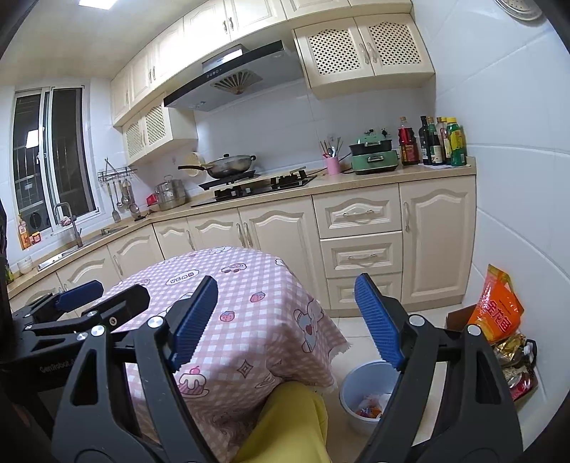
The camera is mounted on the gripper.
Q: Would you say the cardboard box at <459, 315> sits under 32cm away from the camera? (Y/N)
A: N.
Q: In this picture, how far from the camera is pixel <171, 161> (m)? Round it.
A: 1.91m.
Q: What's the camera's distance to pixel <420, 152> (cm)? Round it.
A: 109cm.
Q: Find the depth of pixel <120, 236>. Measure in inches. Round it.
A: 46in.
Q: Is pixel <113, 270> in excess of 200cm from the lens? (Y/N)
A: N.
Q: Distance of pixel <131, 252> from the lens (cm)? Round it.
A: 122cm.
